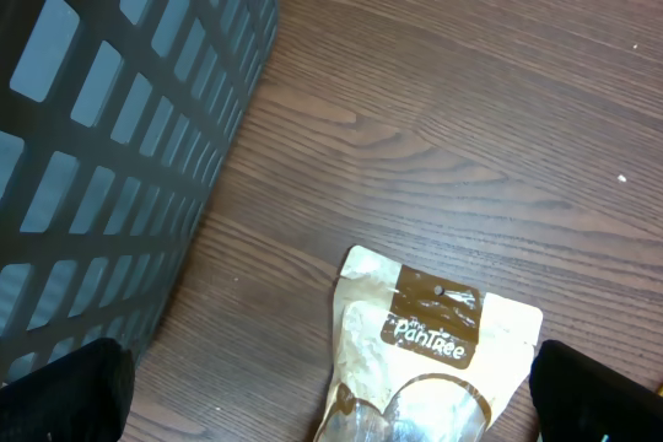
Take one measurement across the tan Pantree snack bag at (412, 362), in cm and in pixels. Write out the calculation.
Real size ~ 14.3 cm
Opposite edges: (332, 342), (516, 388)
Size in the image = sqrt((516 - 332)**2 + (388 - 342)**2) = 190 px
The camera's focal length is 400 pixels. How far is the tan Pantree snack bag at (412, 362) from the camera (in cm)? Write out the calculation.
Depth = focal length * real size / size in the image = 400 * 14.3 / 190 = 30.1 cm
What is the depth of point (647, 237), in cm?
31.3
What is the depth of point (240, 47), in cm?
25.0
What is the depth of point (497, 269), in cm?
31.8
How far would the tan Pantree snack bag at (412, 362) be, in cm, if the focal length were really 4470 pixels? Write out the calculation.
Depth = focal length * real size / size in the image = 4470 * 14.3 / 190 = 336.4 cm
